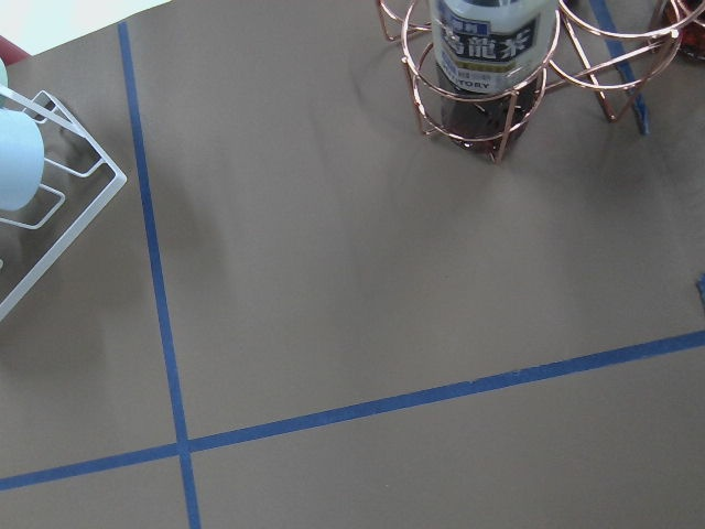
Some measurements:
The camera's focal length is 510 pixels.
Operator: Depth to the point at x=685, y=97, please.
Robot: 36.3 cm
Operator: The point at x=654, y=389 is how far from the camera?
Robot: 34.2 cm
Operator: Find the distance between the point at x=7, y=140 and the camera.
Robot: 35.6 cm
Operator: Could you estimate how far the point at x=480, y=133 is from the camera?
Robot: 34.4 cm
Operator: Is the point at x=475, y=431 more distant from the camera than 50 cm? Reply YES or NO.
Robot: NO
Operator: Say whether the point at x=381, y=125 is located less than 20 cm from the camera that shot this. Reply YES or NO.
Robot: NO
